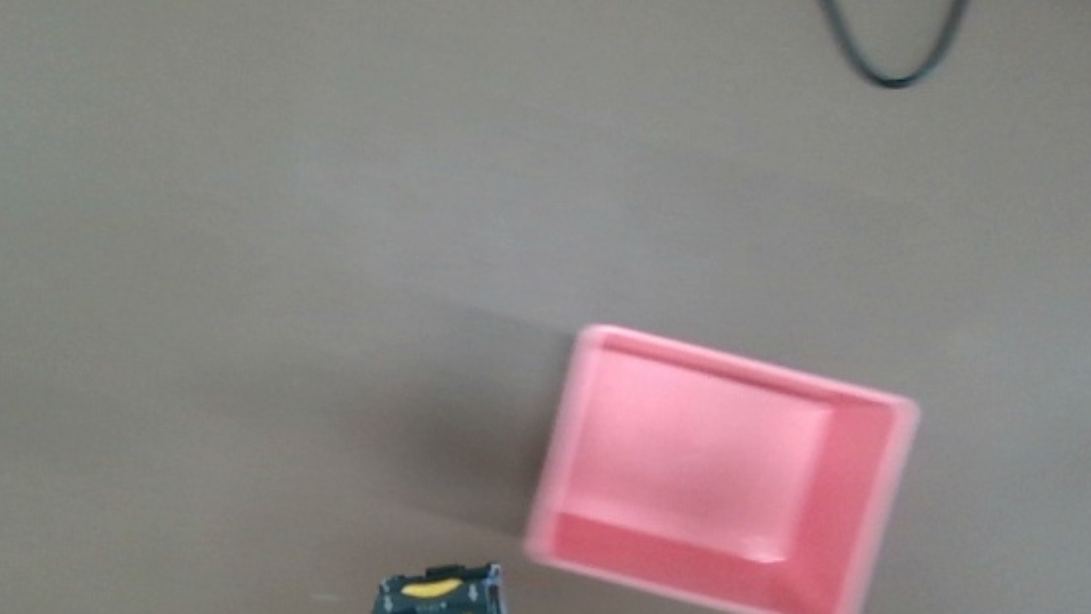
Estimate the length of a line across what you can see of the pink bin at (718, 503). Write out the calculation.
Physical size ≈ 16.0 cm
Edge pixels: (551, 438), (884, 521)
Size in the image = √((884 - 551)² + (521 - 438)²) = 343 px
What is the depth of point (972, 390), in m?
0.389
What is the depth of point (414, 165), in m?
0.390
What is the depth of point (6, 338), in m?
0.409
